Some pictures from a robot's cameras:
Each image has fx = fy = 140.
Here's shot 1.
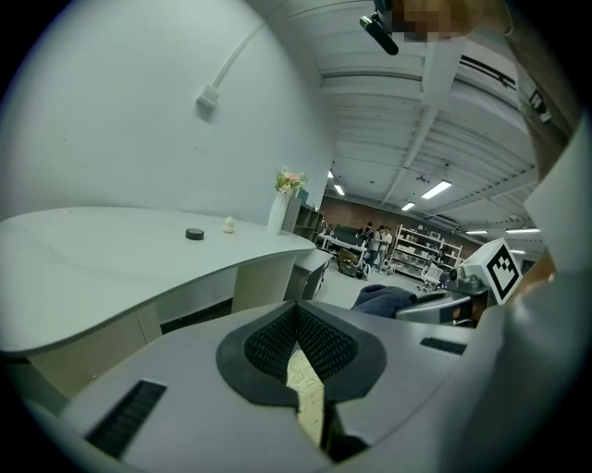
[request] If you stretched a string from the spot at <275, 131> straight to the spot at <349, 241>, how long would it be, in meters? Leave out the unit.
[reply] 3.574
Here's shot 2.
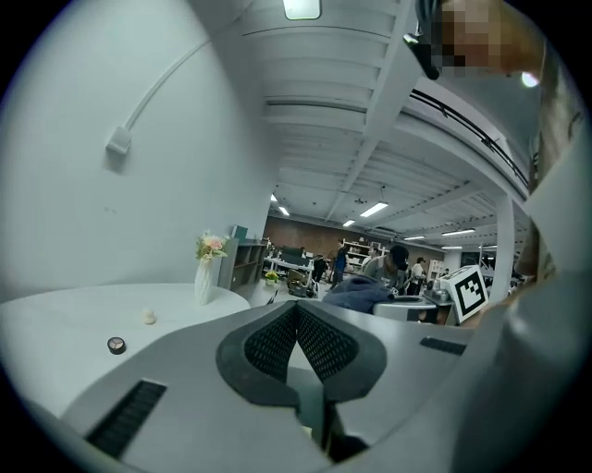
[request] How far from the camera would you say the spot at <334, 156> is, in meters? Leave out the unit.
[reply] 2.144
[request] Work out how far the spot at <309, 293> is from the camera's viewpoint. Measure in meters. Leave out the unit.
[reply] 3.729
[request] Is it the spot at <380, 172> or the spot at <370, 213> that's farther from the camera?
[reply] spot at <370, 213>
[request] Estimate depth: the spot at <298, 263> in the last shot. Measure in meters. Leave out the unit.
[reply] 4.085
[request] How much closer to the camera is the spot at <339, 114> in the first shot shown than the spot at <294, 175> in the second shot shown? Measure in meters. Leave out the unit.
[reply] 1.356
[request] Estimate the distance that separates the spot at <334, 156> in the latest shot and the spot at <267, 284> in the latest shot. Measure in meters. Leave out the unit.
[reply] 2.346
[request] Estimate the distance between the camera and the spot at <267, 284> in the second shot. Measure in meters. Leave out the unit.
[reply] 1.981
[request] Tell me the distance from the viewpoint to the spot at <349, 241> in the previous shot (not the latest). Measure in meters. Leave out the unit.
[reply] 3.903
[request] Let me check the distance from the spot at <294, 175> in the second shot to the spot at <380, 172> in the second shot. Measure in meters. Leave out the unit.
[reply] 1.853
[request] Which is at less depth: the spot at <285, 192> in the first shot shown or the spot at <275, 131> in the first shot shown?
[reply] spot at <285, 192> in the first shot shown
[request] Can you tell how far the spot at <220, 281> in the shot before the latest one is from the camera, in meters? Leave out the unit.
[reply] 0.927
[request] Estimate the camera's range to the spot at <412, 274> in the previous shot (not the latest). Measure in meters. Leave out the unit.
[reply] 4.875
